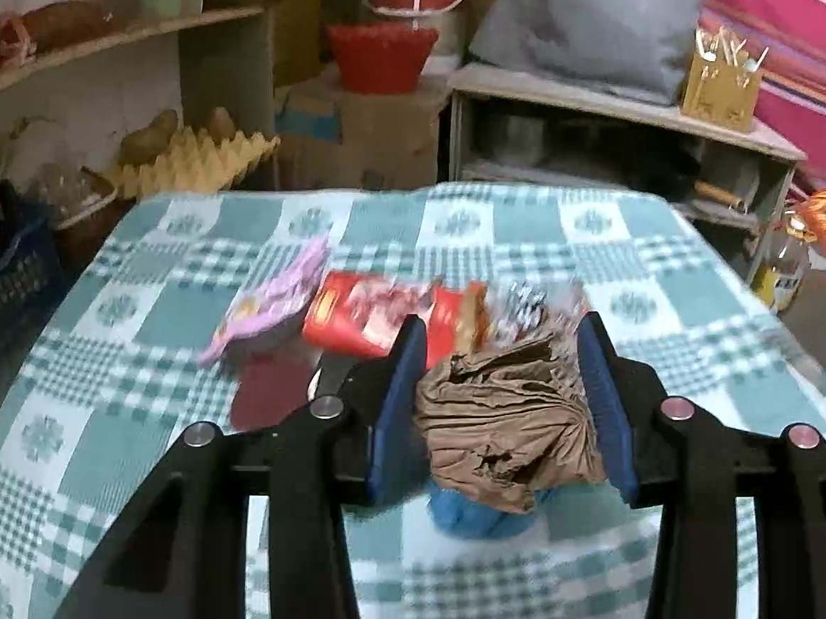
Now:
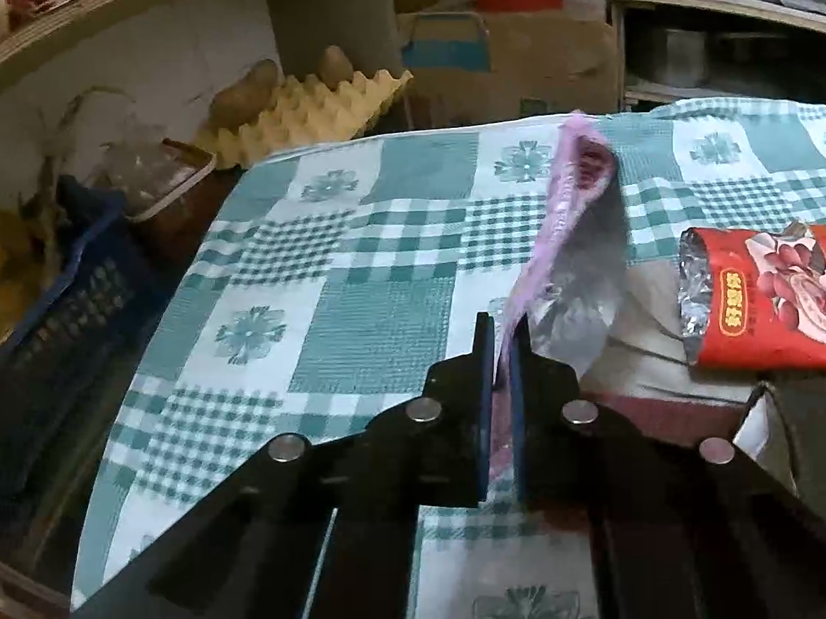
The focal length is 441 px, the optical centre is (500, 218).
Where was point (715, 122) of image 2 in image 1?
[467, 202]
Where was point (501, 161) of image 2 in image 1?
[294, 221]
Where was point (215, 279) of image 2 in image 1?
[102, 276]
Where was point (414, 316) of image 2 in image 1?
[208, 312]
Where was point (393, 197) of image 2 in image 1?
[218, 238]
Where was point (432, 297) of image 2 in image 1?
[221, 303]
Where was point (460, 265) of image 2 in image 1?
[241, 286]
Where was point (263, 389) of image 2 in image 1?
[118, 340]
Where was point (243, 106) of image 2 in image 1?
[147, 147]
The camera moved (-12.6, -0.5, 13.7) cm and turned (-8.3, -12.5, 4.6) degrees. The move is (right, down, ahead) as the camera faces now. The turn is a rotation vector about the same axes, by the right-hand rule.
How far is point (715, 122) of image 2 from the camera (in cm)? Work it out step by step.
Match in image 1: (467, 202)
Lens distortion: too large to triangulate
Depth by eye ~ 35.9 cm
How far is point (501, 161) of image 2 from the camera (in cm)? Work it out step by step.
Match in image 1: (294, 221)
Lens distortion: too large to triangulate
Depth by eye ~ 34.3 cm
